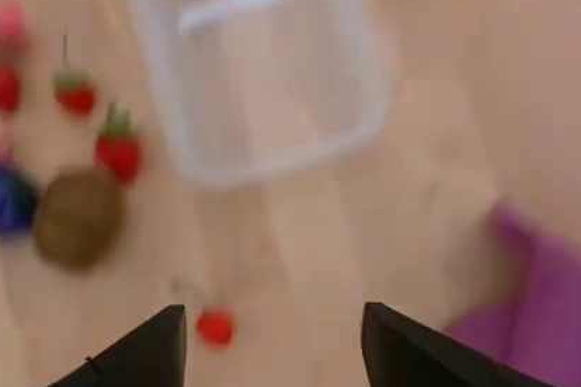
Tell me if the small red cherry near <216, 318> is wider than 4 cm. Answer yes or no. No.
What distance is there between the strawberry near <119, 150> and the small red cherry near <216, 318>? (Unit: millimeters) A string stretched from the strawberry near <119, 150> to the small red cherry near <216, 318> would measure 122 mm.
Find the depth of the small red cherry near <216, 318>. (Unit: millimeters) The range from the camera to the small red cherry near <216, 318> is 286 mm.
